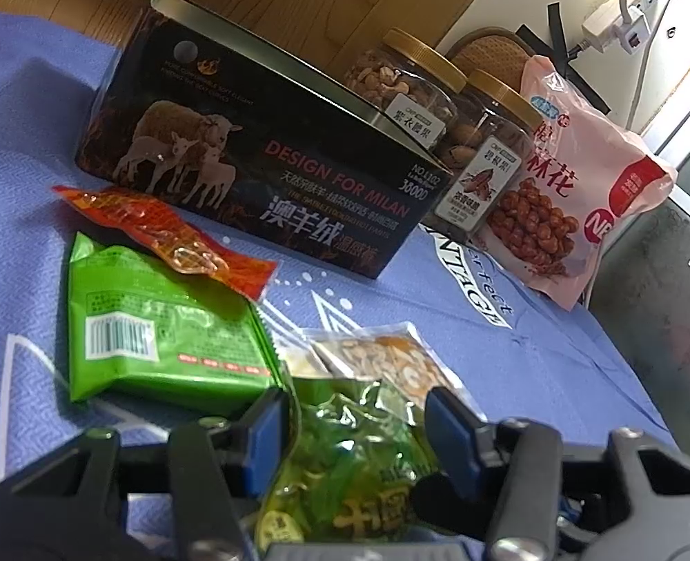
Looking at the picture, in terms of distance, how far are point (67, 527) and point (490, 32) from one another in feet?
1.880

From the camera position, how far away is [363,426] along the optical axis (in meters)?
0.160

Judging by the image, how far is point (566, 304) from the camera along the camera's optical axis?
23.67 inches

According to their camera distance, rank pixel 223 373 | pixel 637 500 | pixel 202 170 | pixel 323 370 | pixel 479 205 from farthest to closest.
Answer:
1. pixel 479 205
2. pixel 202 170
3. pixel 323 370
4. pixel 223 373
5. pixel 637 500

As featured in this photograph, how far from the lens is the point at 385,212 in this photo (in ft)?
0.990

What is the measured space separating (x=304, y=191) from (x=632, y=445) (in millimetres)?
218

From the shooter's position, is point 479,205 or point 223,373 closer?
point 223,373

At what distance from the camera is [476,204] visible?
51.3cm

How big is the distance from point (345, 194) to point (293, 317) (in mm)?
82

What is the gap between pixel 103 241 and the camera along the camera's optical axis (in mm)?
188

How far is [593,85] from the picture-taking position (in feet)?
1.967

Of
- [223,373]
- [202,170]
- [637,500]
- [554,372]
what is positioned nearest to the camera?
[637,500]

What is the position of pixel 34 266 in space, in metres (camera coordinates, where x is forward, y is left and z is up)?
(0.155, 0.107, 0.005)

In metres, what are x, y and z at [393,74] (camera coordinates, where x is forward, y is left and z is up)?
(0.419, -0.041, 0.178)

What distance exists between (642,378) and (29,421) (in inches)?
29.09

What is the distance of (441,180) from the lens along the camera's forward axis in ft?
0.989

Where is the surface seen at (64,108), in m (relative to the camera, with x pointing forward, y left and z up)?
(0.243, 0.155, 0.094)

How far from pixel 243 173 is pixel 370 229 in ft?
0.287

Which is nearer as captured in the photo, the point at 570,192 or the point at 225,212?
the point at 225,212

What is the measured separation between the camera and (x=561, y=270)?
0.575 metres

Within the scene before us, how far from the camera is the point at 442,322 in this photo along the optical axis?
1.111ft

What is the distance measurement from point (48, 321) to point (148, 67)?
0.402ft

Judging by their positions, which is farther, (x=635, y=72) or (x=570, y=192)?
(x=635, y=72)
